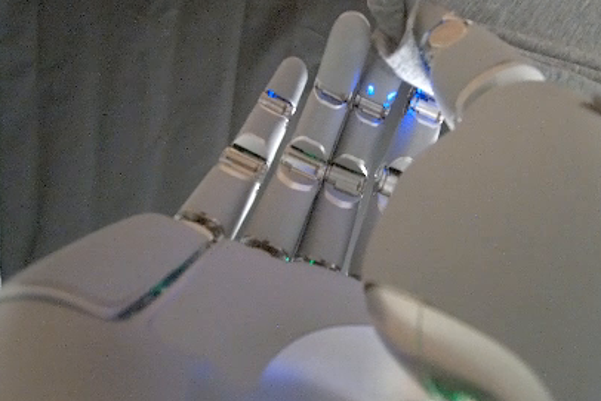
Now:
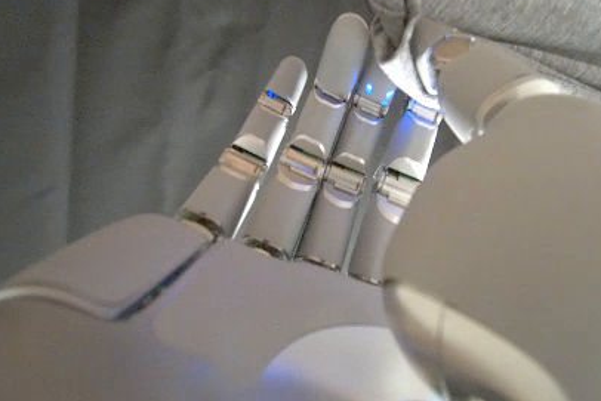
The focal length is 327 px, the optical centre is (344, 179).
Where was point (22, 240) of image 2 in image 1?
[189, 194]
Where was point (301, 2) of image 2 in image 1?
hidden
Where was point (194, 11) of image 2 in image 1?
[289, 54]
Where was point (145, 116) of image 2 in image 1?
hidden
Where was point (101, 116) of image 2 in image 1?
[234, 120]
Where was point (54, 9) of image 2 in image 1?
[215, 60]
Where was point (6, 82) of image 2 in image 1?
[190, 101]
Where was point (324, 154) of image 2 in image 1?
moved
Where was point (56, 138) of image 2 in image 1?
[211, 133]
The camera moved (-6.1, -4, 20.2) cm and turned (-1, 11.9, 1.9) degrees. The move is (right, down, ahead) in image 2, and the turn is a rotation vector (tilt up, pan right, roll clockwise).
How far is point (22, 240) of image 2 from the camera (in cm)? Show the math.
In image 1: (189, 194)
Lens distortion: small
Without the rotation = (189, 194) rotated by (1, -11.9, -1.9) degrees = (96, 197)
Parallax in x = 96 - 22 = 74 px
Pixels from centre = 96 - 344 = -248 px
Depth = (focal length × move right - pixels from centre × move ahead) / parallax = (327 × (-6.1) - (-248) × 20.2) / 74 = (-1994.7 - (-5009.6)) / 74 = 3014.9 / 74 = 40.7 cm
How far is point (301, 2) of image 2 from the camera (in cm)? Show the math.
In image 1: hidden, so can't triangulate
Depth by eye ≈ 47.1 cm
